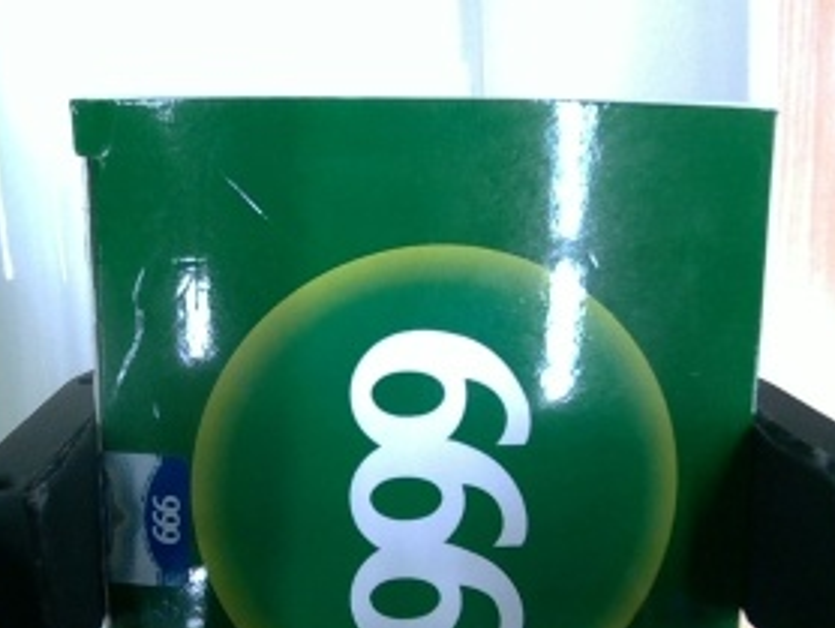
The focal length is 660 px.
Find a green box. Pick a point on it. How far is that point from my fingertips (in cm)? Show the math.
Where the fingertips would meet: pixel (407, 398), depth: about 11.2 cm
Green box: pixel (431, 286), depth: about 7.3 cm
Forward = object depth - fingertip depth = 7.3 - 11.2 = -3.9 cm
Right of the fingertips: about 0.0 cm
Down from the fingertips: about -1.5 cm
Straight-line distance = sqrt(forward^2 + right^2 + down^2) = sqrt((-3.9)^2 + 0.0^2 + (-1.5)^2) = 4.2 cm
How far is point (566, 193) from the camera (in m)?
0.07
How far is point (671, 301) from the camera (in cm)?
7.4
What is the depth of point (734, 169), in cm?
7.2
